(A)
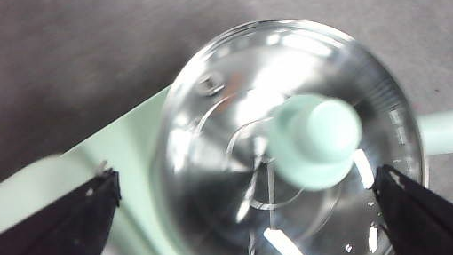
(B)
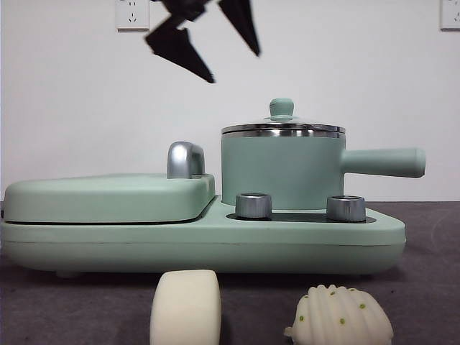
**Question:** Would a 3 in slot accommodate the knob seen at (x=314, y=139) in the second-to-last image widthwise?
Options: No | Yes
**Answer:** Yes

